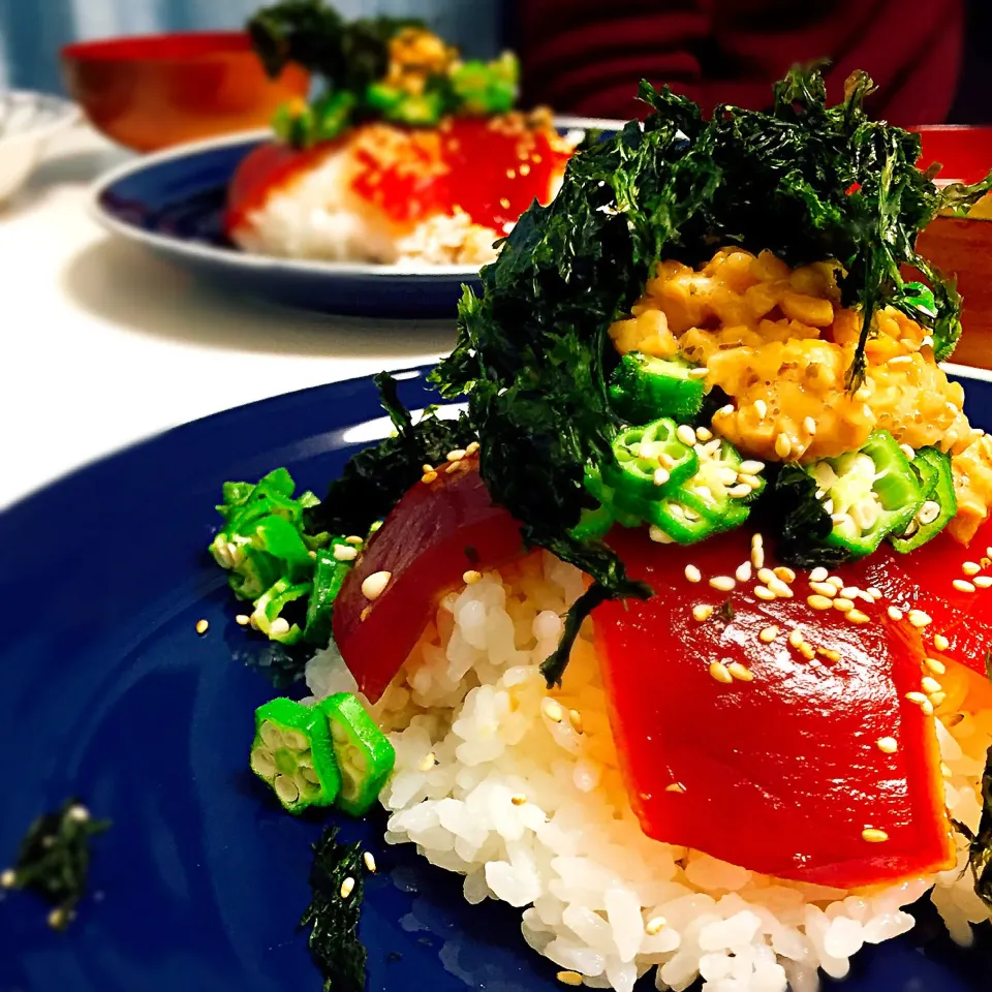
Tell me the distance from the viewpoint to the blue ceramic plate near (202, 245). Reply in plain English. -> The distance from the camera to the blue ceramic plate near (202, 245) is 61.3 cm.
how far away is the wooden bowl near (176, 86) from the camera in this shot
Reply in plain English. -> From the viewpoint of this photo, the wooden bowl near (176, 86) is 77.5 cm away.
the depth at the point at (292, 797)? Reply in plain English. -> From where the picture was taken, the point at (292, 797) is about 37.2 cm away.
Distance of the point at (483, 34) from the lens? Reply in plain English. -> The point at (483, 34) lies at roughly 102.7 cm from the camera.
What is the depth value of the point at (354, 206)? Reply in plain English. -> In this image, the depth of the point at (354, 206) is roughly 65.9 cm.
